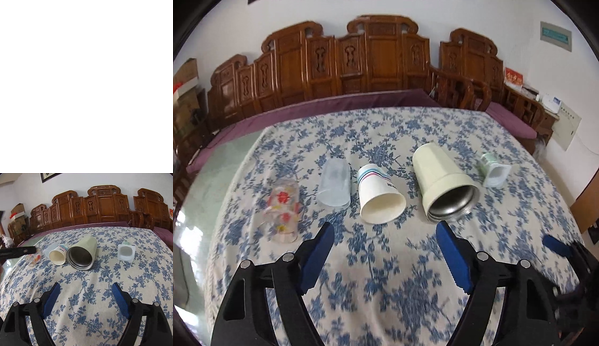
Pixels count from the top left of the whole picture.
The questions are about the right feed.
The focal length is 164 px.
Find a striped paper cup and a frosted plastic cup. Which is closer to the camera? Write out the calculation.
Striped paper cup: at (379, 194), depth ~ 22.3 cm
Frosted plastic cup: at (335, 183), depth ~ 26.2 cm
Compare the depths: 22.3 < 26.2
Closer: striped paper cup
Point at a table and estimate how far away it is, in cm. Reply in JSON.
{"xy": [375, 133], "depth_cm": 45.4}
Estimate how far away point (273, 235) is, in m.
0.234
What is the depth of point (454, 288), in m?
0.188
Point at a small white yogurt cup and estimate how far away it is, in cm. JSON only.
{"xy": [494, 170], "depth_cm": 30.1}
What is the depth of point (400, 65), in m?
1.001
